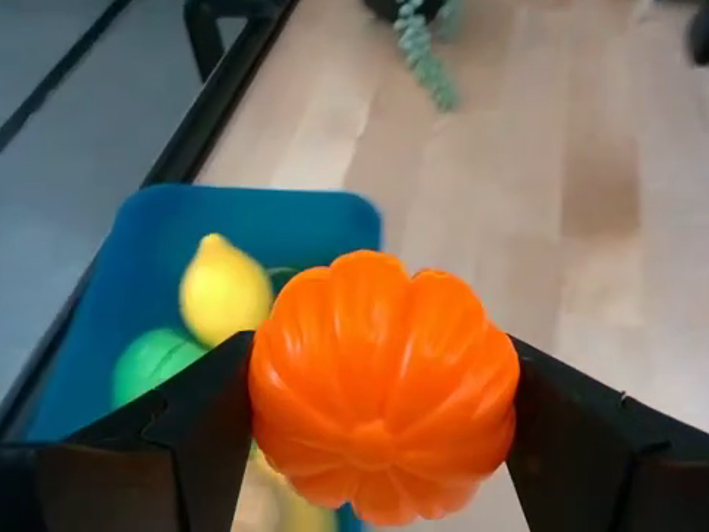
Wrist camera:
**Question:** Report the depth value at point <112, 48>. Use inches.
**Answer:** 72 in

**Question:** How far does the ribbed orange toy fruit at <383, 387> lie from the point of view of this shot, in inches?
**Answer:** 3 in

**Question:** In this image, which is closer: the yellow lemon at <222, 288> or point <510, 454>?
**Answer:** point <510, 454>

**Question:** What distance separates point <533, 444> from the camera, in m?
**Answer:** 0.08 m

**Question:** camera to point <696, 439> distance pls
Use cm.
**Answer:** 6 cm

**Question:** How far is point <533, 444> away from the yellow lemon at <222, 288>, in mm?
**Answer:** 164 mm

